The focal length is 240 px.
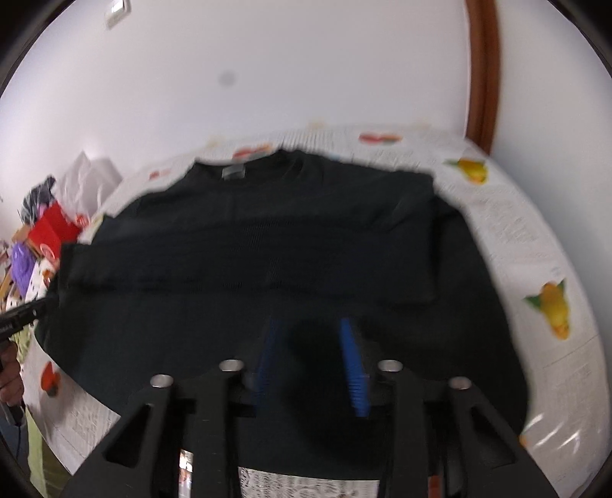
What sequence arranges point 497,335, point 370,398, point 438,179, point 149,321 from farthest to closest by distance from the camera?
point 438,179 → point 149,321 → point 497,335 → point 370,398

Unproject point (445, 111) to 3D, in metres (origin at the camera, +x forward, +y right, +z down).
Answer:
(0.390, 0.307, -0.337)

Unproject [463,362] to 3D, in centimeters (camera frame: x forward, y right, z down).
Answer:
(12.7, 10.6, 7.0)

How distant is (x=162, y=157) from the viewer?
0.509 m

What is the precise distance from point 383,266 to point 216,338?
0.477 ft

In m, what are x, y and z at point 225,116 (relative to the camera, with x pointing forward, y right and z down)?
(0.439, -0.191, -0.327)

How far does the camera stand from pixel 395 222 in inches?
8.21

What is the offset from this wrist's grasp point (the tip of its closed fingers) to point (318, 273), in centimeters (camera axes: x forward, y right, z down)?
(6.2, 0.6, -2.6)

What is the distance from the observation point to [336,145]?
0.370 m

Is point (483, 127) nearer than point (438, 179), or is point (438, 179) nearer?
point (438, 179)

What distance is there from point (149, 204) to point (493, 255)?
479 mm

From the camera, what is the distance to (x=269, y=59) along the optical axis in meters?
0.342

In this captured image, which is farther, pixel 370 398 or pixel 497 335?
pixel 497 335

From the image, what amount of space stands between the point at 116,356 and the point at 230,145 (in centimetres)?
44.8

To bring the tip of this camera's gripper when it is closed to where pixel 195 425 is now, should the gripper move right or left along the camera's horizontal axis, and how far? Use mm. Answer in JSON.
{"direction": "left", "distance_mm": 32}

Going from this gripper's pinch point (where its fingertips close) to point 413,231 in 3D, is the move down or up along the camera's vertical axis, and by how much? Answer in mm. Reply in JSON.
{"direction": "up", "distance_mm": 64}

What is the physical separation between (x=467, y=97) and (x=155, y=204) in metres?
0.671

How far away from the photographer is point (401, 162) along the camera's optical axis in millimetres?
312

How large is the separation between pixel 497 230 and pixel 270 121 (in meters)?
0.477

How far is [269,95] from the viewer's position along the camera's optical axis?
0.407 m

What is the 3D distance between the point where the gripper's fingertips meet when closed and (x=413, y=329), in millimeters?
77

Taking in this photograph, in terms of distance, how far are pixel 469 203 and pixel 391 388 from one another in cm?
26.6

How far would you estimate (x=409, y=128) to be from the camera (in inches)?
15.80

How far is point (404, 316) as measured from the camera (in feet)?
0.525

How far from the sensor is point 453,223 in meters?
0.210

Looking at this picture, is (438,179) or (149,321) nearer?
(149,321)

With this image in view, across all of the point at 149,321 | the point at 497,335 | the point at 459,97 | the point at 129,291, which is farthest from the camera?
the point at 459,97
